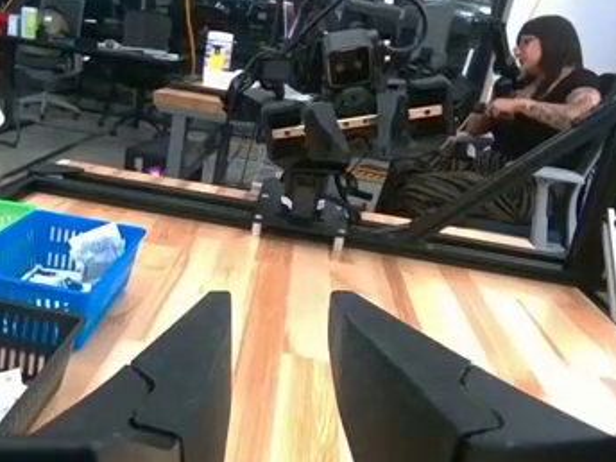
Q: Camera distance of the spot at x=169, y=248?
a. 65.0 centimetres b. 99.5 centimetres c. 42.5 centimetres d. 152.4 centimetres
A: a
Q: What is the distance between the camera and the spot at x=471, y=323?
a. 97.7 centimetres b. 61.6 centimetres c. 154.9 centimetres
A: b
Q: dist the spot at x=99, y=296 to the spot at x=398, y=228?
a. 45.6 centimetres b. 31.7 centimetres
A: a
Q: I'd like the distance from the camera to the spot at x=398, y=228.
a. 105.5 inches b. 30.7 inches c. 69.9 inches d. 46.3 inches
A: b
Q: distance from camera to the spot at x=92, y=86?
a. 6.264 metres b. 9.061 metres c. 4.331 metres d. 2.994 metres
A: c
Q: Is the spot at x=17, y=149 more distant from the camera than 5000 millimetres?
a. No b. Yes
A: a
